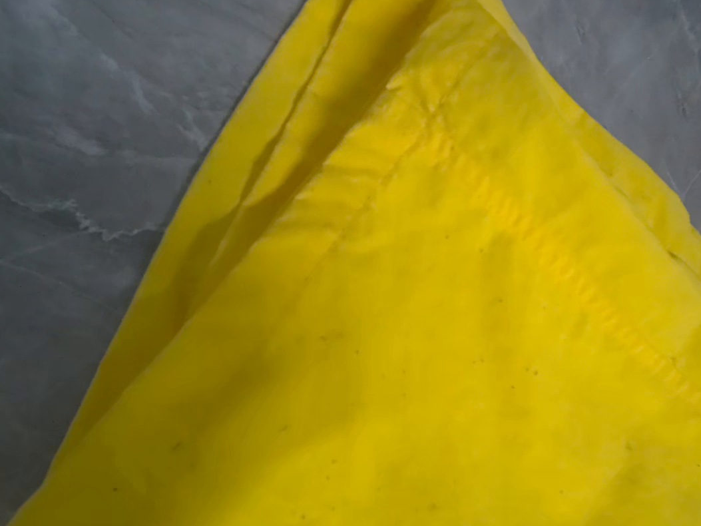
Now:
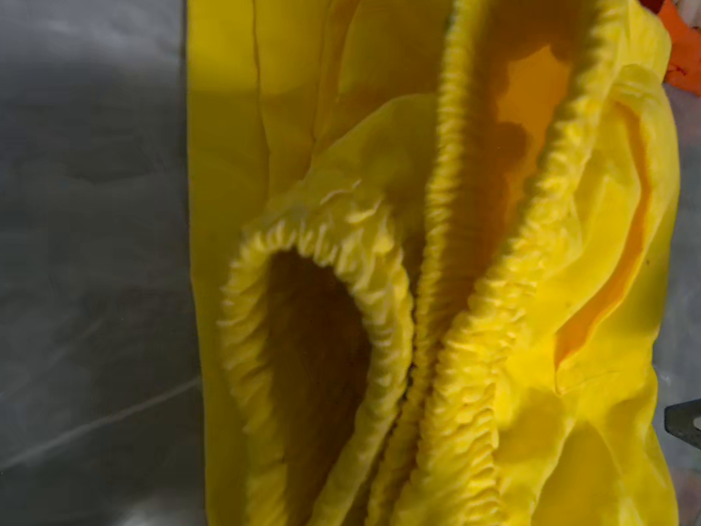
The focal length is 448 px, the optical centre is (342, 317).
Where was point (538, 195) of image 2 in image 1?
moved
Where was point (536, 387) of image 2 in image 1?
out of view
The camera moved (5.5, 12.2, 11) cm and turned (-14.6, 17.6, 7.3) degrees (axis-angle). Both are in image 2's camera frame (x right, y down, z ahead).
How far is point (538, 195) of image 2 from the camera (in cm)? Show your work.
Match in image 1: it moved, so can't triangulate
Depth ≈ 8.3 cm
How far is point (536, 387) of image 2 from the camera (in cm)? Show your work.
Match in image 1: out of view, so can't triangulate
Depth ≈ 17.2 cm
